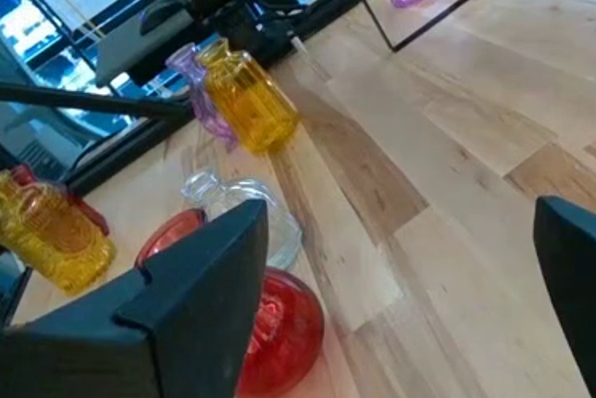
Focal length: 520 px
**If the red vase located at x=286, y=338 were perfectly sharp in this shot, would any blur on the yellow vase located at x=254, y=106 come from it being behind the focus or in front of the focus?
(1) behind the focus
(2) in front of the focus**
(1) behind the focus

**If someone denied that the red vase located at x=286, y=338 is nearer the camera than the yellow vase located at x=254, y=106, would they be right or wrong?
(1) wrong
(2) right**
(1) wrong

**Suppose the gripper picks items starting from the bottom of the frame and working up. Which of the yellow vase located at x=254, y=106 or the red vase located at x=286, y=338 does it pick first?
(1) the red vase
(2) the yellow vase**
(1) the red vase

